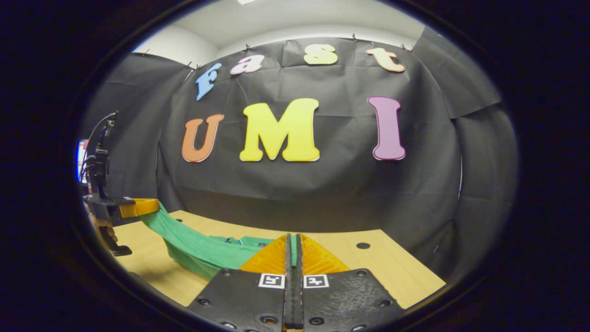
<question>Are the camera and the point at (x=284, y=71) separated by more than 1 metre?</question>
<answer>Nope</answer>
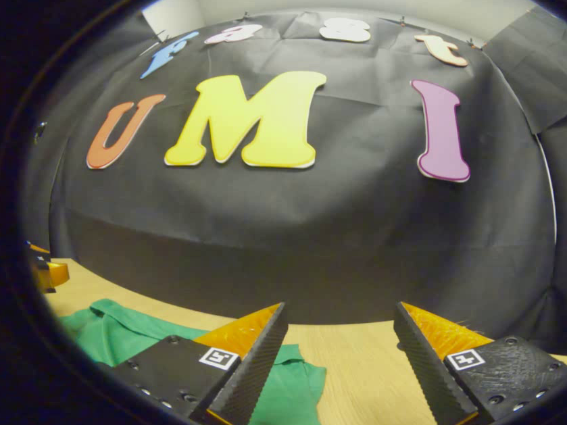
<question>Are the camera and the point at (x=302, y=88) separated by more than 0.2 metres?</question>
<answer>Yep</answer>
